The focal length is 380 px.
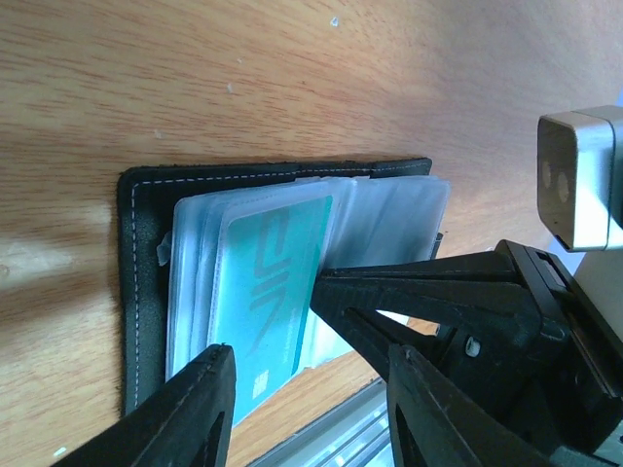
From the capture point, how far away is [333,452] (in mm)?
271

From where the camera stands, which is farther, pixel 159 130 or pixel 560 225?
pixel 560 225

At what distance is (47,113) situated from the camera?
0.250 ft

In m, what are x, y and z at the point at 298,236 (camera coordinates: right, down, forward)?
(-0.003, 0.002, 0.132)

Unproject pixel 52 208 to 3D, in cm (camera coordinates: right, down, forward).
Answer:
(-5.7, -0.5, 8.3)

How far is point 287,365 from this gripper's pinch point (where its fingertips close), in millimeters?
71

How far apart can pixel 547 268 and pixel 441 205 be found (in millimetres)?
53

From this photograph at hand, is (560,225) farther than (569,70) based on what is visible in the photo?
No

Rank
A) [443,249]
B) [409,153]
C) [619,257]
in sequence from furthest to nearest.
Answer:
[443,249]
[409,153]
[619,257]

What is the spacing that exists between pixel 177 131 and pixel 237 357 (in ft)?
0.25

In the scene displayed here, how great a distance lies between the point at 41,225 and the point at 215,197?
3.9 centimetres

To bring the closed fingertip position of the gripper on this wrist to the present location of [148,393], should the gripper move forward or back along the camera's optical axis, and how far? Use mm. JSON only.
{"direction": "forward", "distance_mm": 24}

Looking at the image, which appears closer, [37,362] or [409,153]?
[37,362]

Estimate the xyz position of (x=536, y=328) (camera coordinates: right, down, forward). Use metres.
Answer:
(0.069, 0.029, 0.114)

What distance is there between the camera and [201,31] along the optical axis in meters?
0.09

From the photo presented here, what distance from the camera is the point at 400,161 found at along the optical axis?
17.4 centimetres

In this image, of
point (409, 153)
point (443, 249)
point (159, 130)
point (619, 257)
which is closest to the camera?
point (159, 130)

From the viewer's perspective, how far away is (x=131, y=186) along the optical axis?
0.09 meters

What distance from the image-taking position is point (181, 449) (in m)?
0.07

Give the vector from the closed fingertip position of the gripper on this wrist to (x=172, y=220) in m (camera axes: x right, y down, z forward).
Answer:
(-0.037, -0.037, 0.007)

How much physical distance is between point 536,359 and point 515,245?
0.210ft

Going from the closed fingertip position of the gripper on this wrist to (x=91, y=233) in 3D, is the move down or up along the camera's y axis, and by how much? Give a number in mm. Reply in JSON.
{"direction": "up", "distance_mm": 33}

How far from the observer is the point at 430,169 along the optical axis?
210 millimetres

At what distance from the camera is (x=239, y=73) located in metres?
0.10

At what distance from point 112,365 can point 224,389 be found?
4.2 cm

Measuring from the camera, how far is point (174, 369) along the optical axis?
115 mm

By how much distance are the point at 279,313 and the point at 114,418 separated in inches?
2.44
